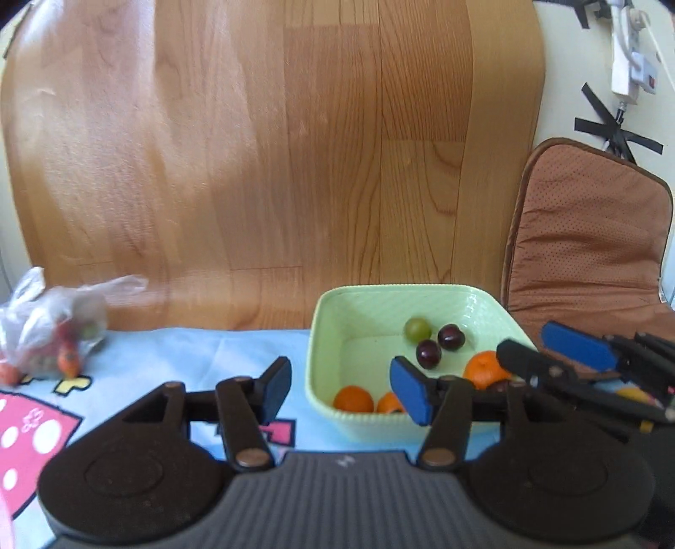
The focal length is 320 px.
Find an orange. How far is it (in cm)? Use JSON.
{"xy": [352, 399], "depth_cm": 21.2}
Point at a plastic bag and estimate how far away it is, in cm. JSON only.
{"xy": [78, 315], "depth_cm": 25.9}
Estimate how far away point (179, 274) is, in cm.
35.8
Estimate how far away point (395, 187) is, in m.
0.313
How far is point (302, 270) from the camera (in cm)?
36.2
